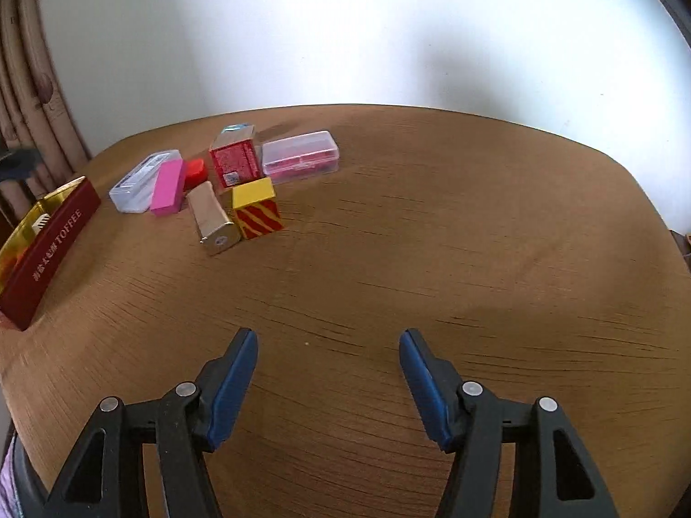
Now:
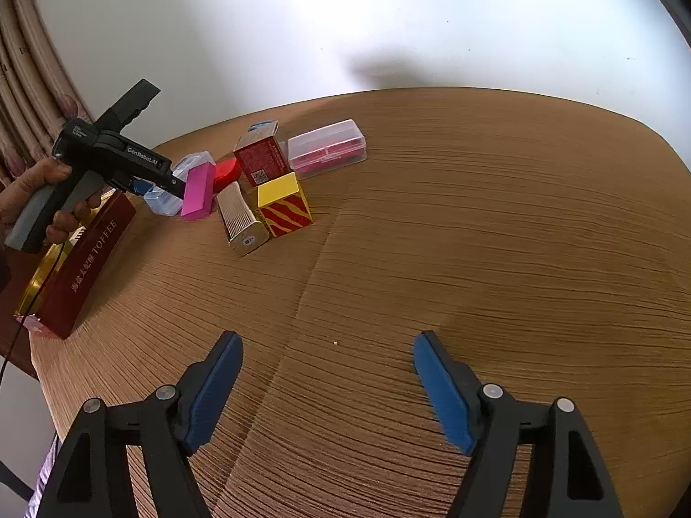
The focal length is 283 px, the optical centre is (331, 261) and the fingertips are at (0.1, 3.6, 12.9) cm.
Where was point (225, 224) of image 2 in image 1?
[197, 223]
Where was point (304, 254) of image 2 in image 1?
[276, 258]
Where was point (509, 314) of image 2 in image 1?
[473, 321]
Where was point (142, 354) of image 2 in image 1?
[107, 350]
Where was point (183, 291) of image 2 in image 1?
[150, 287]
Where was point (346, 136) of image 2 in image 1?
[320, 146]
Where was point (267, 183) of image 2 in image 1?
[242, 186]
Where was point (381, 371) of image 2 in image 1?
[358, 372]
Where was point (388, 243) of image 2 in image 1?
[359, 252]
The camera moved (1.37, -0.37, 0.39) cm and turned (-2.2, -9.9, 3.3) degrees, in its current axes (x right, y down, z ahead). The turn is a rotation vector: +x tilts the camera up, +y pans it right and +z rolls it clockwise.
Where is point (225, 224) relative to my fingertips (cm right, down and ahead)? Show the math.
Same point in image 1: (197, 223)
Lens distortion: too large to triangulate
Estimated depth ≈ 20.2 cm
Right of the camera ≈ -8.0 cm
Down from the camera ≈ -2.8 cm
Offset = (right, down, depth) − fingertips = (-8.0, -2.8, 20.2) − (0.1, 3.6, 12.9) = (-8.1, -6.4, 7.3) cm
Between the fingers? no
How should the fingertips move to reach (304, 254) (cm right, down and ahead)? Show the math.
Same point in image 1: (276, 258)
Lens distortion: small
With the camera's turn undone = (276, 258) rotated by (2.2, 9.9, -3.3) degrees = (325, 249)
Disparity in x = 325 − 304 = 21 px
Pixels from centre = 325 − 331 = -6 px
Depth = (focal length × move right − pixels from centre × move ahead) / disparity = (283 × 1.37 − (-6) × 0.39) / 21 = (387.71 − (-2.34)) / 21 = 390.05 / 21 = 18.6 cm
Right of the camera = (x − centre x) × depth / focal length = (304 − 331) × 18.6 / 283 = -1.8 cm
Down from the camera = (y − centre y) × depth / focal length = (254 − 261) × 18.6 / 283 = -0.5 cm
Offset = (right, down, depth) − fingertips = (-1.8, -0.5, 18.6) − (0.1, 3.6, 12.9) = (-1.9, -4.1, 5.7) cm
Between the fingers? no
